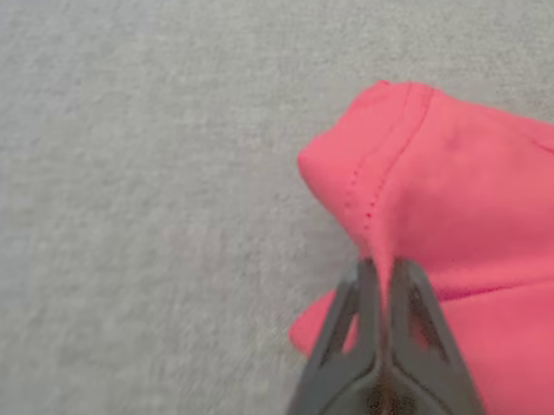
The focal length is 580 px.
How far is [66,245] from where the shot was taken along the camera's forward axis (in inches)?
5.68

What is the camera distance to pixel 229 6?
21.3cm

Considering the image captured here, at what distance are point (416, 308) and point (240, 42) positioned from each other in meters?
0.133

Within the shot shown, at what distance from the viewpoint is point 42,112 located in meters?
0.177

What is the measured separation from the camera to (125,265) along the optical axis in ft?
0.457

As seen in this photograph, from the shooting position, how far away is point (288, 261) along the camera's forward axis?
13.7 centimetres

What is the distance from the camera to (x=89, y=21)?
0.209 meters

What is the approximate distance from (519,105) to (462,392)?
0.126 meters

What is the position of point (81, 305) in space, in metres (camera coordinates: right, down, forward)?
(-0.042, 0.021, 0.133)

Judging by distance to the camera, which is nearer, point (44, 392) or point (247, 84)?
point (44, 392)

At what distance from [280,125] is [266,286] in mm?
54

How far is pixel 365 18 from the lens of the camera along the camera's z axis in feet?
0.675

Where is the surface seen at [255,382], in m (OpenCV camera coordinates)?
(-0.004, 0.036, 0.119)

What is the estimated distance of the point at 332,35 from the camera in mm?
198

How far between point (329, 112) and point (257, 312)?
6.9 centimetres

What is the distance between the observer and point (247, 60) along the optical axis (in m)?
0.190

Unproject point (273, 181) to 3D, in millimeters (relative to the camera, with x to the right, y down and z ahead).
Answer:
(0, -7, 154)

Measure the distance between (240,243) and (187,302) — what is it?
0.063 feet

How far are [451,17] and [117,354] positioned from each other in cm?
16.2
